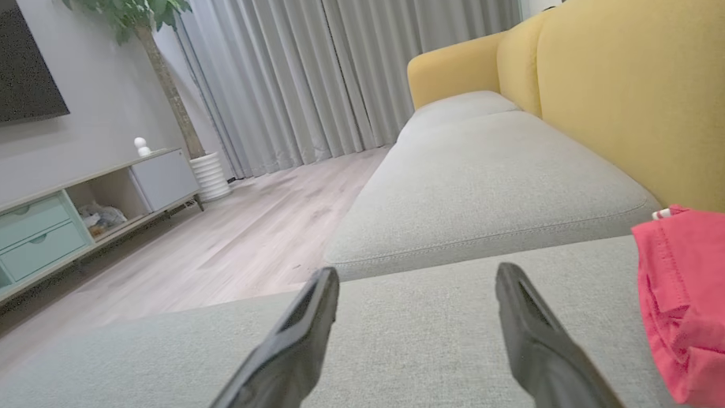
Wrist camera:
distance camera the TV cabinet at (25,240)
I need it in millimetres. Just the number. 1921
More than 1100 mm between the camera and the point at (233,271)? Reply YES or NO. YES
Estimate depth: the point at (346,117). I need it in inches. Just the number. 148.4
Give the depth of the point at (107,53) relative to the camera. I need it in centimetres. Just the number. 307.4
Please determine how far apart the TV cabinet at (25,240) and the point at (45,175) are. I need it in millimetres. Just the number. 636
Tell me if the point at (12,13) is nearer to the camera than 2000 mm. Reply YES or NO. NO
